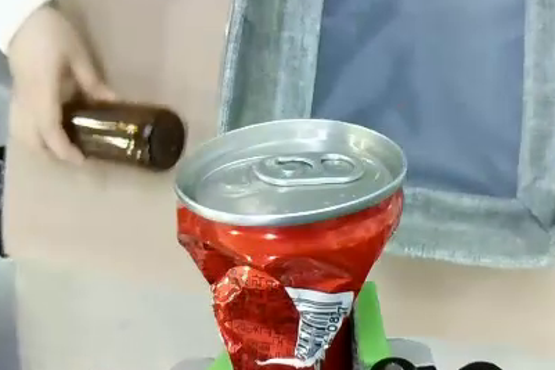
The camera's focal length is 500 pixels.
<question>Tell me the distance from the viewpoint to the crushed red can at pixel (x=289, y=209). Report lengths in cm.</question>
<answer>10.6cm.</answer>
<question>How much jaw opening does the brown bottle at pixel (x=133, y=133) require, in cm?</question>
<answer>5.0cm.</answer>
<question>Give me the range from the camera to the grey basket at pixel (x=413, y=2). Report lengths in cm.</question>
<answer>35.4cm.</answer>
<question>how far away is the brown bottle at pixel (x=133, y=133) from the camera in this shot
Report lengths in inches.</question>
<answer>15.3in.</answer>
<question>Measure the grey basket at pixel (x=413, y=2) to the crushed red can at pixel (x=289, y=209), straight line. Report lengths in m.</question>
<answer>0.301m.</answer>
